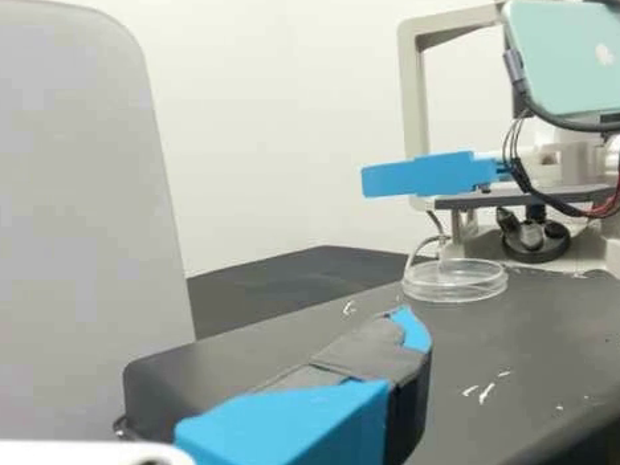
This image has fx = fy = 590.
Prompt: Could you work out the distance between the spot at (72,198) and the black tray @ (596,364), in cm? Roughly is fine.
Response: 32 cm

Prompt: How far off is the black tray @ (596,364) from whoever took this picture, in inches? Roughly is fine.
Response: 12 in

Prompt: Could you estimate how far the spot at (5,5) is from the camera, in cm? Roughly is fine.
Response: 37 cm

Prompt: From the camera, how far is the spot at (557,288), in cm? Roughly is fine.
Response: 42 cm

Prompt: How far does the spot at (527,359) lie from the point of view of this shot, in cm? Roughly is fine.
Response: 31 cm

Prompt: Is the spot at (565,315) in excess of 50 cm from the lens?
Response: no

